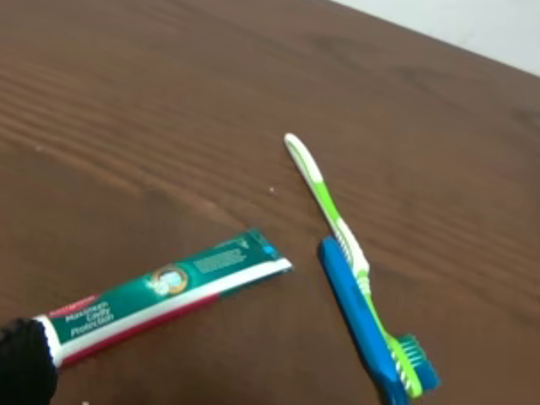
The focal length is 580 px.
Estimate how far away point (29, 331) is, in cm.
9.0
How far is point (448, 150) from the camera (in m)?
0.451
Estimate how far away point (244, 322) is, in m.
0.277
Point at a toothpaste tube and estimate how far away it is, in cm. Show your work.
Location: (119, 311)
Edge pixels: (155, 272), (173, 317)
Size in pixels = √((173 − 155)² + (317 − 272)²) = 48 px
True size ≈ 2.1 cm
Depth = focal length × true size / size in pixels = 580 × 2.1 / 48 = 25.4 cm
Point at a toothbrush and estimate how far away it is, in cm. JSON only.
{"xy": [411, 363], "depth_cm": 27.4}
